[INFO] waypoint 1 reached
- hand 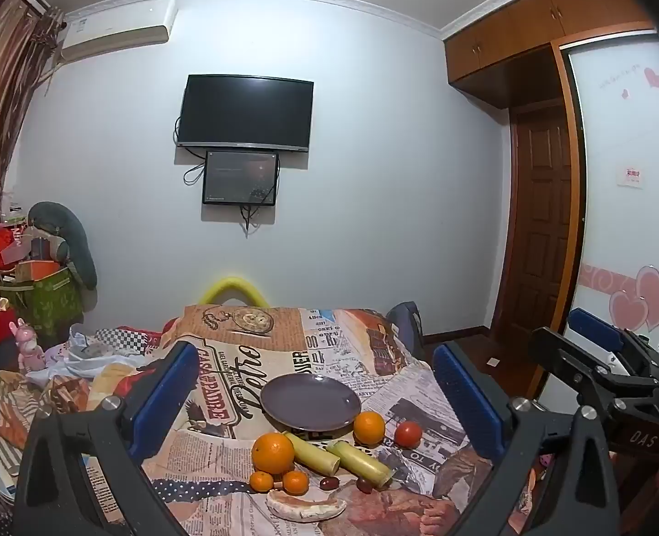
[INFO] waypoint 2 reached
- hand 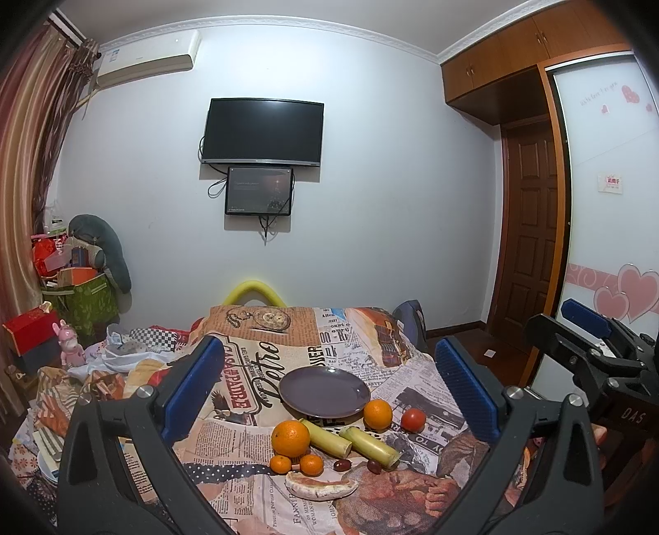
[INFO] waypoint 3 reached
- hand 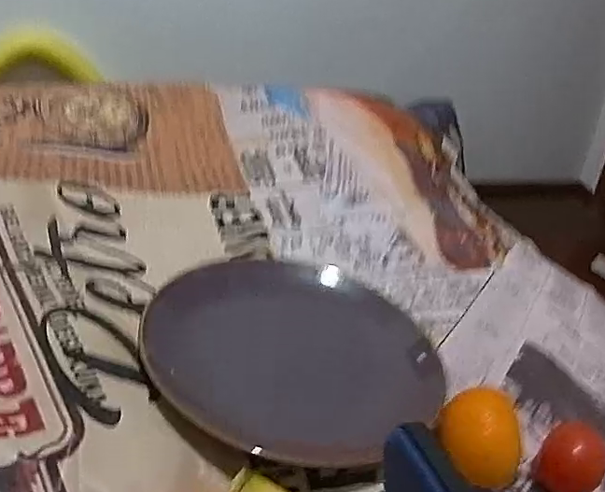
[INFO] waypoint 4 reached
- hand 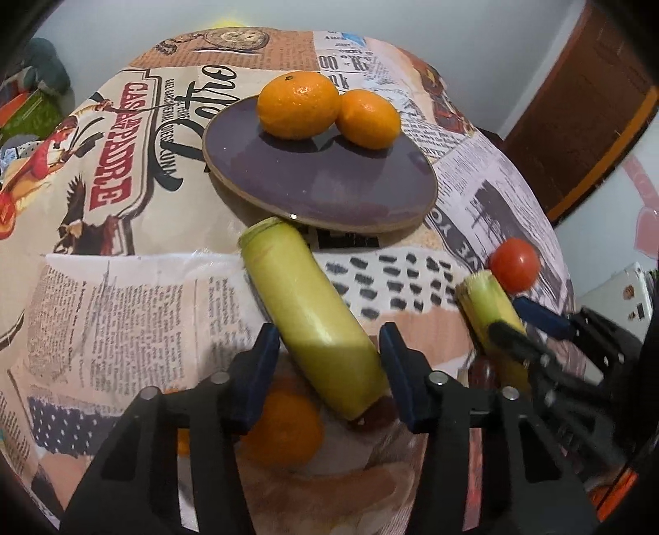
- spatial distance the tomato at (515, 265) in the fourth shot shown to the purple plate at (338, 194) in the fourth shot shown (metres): 0.15
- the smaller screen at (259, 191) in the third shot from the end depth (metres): 1.39
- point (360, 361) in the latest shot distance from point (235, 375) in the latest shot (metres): 0.06
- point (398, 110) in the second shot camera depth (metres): 1.59
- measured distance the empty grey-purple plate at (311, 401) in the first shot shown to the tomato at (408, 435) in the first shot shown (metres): 0.21
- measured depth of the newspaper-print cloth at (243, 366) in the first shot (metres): 0.62
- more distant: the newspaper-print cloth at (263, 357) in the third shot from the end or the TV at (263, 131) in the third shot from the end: TV
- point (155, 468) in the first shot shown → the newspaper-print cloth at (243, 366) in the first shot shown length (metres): 0.35
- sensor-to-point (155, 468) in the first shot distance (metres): 0.28
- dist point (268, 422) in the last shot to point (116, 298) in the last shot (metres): 0.12
